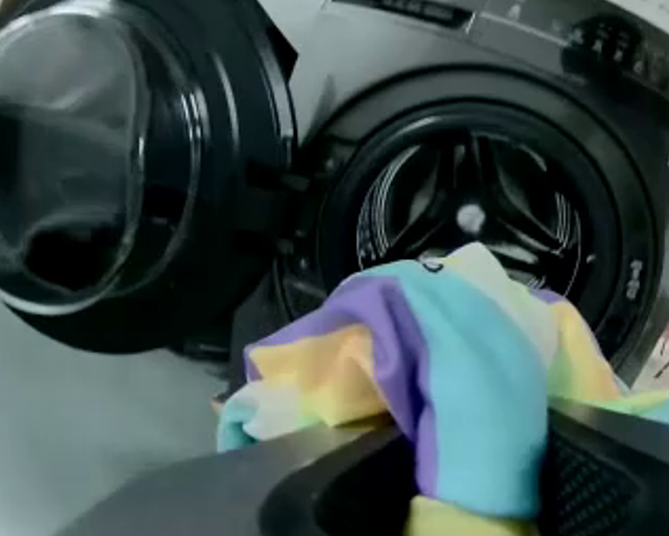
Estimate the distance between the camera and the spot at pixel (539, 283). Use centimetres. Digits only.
36

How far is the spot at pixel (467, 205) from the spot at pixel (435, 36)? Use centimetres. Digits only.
21

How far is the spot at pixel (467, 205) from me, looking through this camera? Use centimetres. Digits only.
37

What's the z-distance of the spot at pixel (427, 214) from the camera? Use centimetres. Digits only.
40

